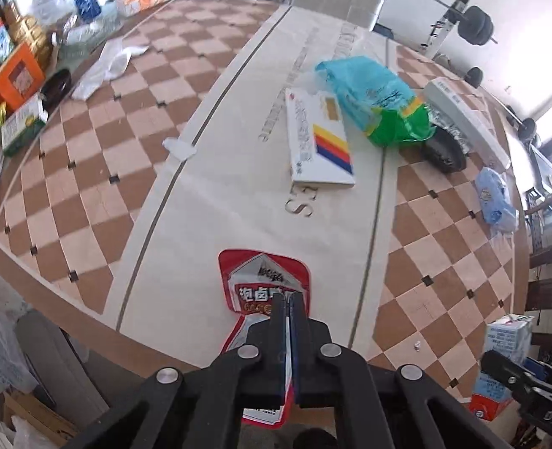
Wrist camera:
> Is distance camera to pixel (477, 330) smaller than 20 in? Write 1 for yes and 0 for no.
1
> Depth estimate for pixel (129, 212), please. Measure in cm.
24.2 cm
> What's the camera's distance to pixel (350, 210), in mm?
273 mm
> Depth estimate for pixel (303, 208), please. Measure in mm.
267 mm
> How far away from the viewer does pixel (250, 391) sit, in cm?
6.4 cm
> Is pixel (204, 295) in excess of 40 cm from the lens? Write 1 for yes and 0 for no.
0
